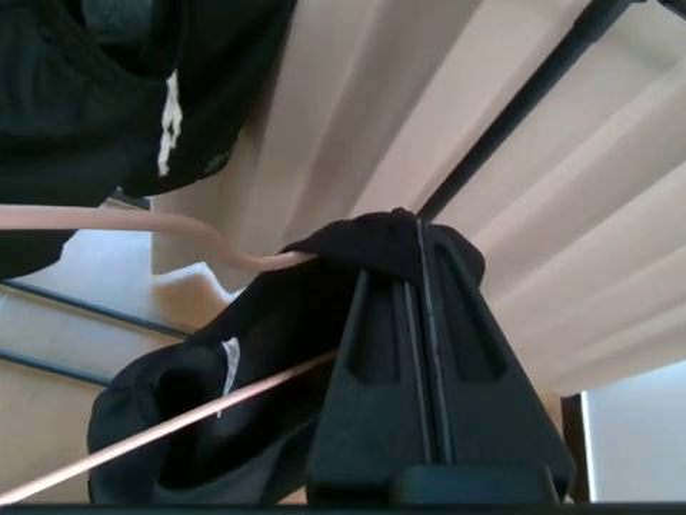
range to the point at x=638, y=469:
1.176 metres.
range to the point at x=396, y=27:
0.642 metres.
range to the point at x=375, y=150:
0.778 metres.
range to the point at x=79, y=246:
1.248 metres.
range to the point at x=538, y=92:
0.363 metres.
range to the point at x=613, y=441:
1.275 metres.
